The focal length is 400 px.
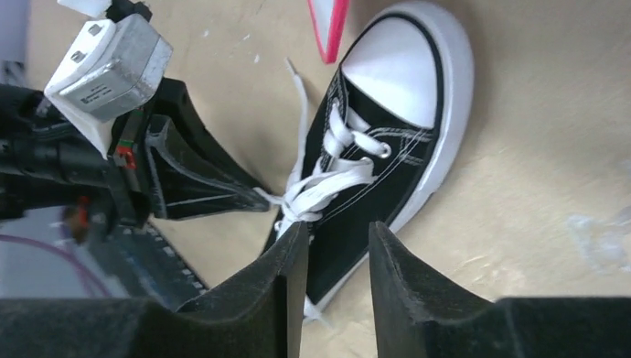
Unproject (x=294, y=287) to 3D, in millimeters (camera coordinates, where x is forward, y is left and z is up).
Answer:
(108, 6, -30)

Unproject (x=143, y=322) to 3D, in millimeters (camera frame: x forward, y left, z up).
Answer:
(36, 15, -13)

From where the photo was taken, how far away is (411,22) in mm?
203

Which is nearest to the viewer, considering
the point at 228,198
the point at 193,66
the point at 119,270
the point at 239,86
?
the point at 228,198

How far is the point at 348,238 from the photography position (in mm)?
256

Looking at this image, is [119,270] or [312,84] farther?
[119,270]

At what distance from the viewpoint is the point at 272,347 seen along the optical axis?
0.250 feet

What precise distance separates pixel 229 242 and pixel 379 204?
18.8 cm

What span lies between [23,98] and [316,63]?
0.19 meters

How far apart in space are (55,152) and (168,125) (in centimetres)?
7.3

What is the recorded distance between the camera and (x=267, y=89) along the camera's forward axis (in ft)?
1.07

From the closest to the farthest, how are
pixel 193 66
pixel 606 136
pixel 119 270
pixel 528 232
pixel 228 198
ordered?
pixel 606 136, pixel 528 232, pixel 228 198, pixel 193 66, pixel 119 270

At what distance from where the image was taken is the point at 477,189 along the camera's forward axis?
22.8 centimetres

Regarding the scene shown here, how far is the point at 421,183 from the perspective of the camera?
222mm

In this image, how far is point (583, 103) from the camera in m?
0.19

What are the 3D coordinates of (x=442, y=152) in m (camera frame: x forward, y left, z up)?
(0.213, -0.069, 0.014)

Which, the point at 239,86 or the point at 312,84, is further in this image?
the point at 239,86

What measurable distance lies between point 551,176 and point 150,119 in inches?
8.99

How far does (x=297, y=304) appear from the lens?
11.5cm

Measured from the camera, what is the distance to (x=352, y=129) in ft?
0.77

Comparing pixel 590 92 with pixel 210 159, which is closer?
pixel 590 92

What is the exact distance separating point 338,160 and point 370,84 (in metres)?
0.05

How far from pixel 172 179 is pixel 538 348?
27.2 centimetres
